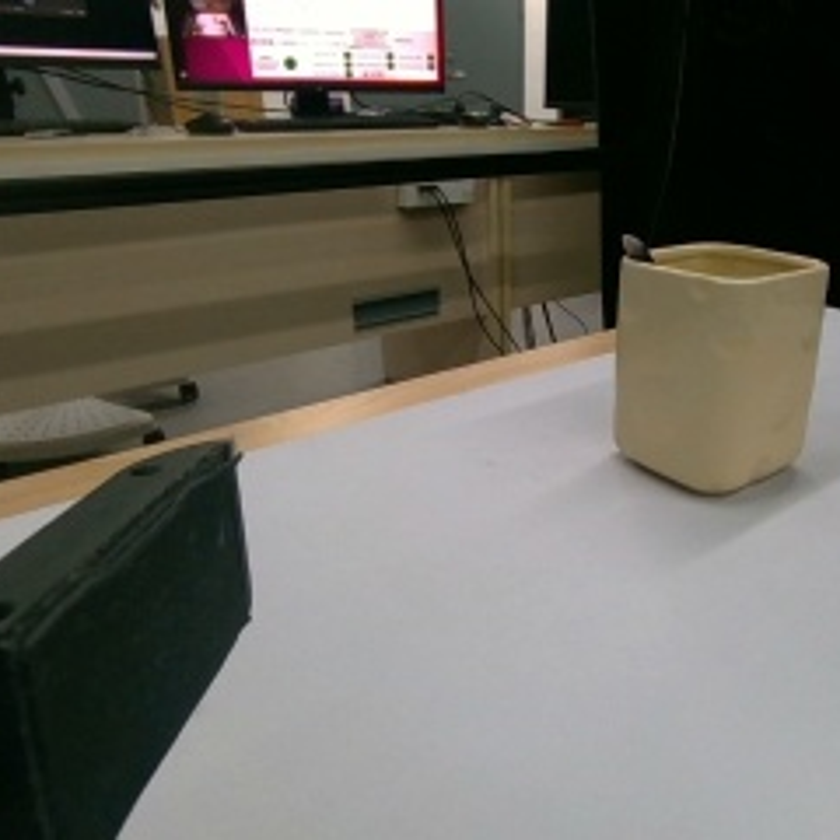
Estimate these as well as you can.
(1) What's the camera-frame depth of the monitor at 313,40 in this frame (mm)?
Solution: 1695
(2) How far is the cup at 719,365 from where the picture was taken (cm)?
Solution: 34.8
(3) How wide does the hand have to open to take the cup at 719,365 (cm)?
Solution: 10.0
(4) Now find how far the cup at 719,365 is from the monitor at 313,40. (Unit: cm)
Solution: 168.1
